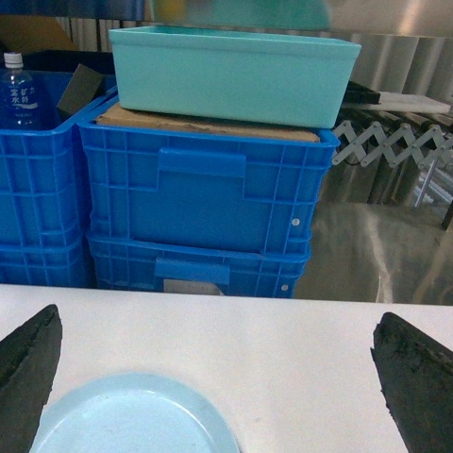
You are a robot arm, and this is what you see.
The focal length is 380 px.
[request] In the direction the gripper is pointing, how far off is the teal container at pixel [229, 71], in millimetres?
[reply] About 441 millimetres.
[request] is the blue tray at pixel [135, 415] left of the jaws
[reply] yes
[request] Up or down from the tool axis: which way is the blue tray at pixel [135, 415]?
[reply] Shift down.
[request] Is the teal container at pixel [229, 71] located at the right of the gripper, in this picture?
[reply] yes
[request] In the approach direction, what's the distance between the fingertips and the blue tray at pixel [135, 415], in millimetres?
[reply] Roughly 143 millimetres ahead of the tips.
